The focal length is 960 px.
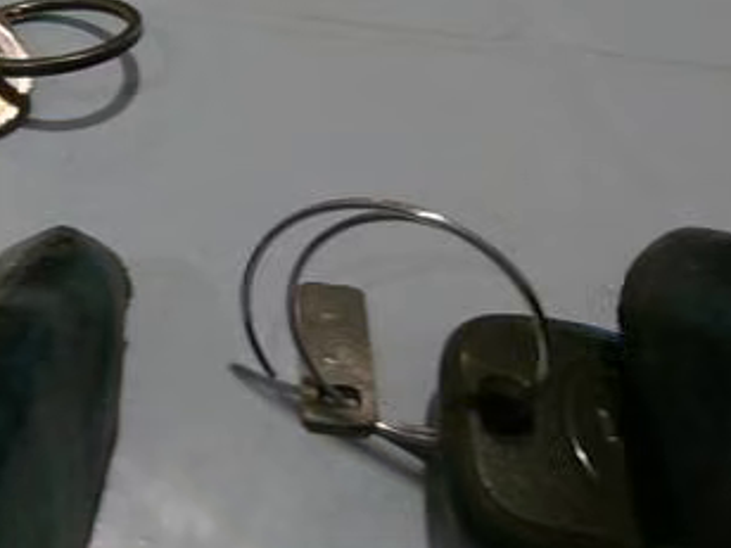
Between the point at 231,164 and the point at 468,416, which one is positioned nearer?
the point at 468,416

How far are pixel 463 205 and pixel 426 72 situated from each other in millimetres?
32

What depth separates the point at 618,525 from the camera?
0.308ft

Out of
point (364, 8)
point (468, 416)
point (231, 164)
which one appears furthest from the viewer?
point (364, 8)

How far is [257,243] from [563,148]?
5.7 centimetres

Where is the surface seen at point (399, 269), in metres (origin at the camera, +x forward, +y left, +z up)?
(0.124, -0.004, 0.001)

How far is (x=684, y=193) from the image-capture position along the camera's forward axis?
153mm

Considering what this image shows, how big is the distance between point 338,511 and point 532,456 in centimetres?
2.0

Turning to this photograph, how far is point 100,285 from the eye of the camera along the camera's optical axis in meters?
0.10

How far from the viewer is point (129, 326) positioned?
109 mm

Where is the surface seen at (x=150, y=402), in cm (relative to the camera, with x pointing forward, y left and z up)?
(10.3, 2.3, -1.4)

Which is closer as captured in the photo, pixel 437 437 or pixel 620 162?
pixel 437 437

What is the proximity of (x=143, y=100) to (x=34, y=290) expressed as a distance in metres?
0.05

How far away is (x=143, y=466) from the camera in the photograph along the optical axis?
98 mm

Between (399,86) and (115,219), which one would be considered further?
(399,86)

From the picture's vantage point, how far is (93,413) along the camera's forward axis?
0.09 metres

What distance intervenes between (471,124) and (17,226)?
0.07 m

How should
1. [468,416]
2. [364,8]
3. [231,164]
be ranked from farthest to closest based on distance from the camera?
1. [364,8]
2. [231,164]
3. [468,416]

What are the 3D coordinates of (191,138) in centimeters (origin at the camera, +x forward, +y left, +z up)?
(13.2, 2.4, 1.9)

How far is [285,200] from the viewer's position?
128 mm

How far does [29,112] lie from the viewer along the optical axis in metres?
0.13

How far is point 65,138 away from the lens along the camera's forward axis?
0.414ft

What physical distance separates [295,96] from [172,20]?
25 millimetres
